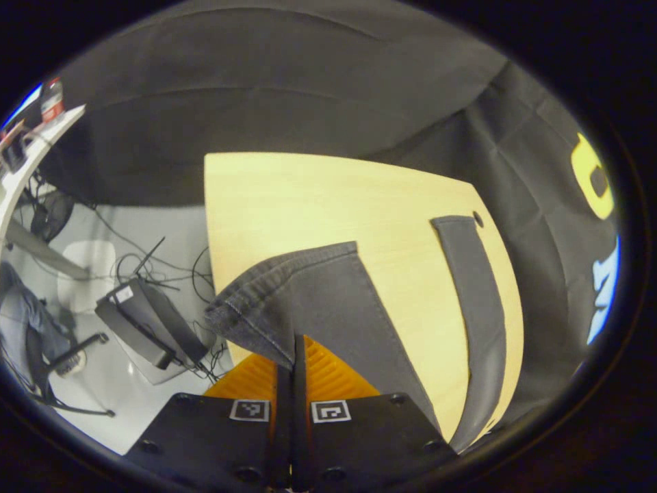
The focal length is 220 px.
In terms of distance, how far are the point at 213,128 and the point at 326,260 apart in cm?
76.1

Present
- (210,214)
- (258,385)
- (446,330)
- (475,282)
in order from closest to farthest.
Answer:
(258,385)
(210,214)
(446,330)
(475,282)

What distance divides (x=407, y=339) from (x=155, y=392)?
1.013 metres

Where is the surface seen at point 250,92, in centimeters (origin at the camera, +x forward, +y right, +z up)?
(53.4, -23.4, 60.5)

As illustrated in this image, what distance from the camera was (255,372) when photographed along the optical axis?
0.294ft

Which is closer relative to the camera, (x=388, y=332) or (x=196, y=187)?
(x=388, y=332)

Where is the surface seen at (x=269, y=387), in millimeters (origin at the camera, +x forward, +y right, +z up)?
(77, -24, -72)

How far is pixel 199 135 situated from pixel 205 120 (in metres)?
0.082

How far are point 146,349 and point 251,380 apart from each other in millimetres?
486

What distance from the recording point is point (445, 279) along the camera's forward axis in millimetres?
362

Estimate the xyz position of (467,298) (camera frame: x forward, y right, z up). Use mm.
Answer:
(365, 283, -114)

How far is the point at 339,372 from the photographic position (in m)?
0.095

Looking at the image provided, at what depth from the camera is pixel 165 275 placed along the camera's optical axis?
30.45 inches

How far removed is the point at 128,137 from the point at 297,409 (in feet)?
3.233

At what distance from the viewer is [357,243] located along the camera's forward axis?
12.08 inches

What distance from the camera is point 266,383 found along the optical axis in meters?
0.081

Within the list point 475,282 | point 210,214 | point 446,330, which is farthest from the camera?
point 475,282

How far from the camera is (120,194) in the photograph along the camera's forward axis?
0.696 meters

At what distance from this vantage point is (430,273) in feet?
1.147

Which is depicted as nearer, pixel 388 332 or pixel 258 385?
pixel 258 385

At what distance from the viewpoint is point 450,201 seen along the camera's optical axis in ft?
1.670

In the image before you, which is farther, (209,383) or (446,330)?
(209,383)

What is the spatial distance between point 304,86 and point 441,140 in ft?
2.808
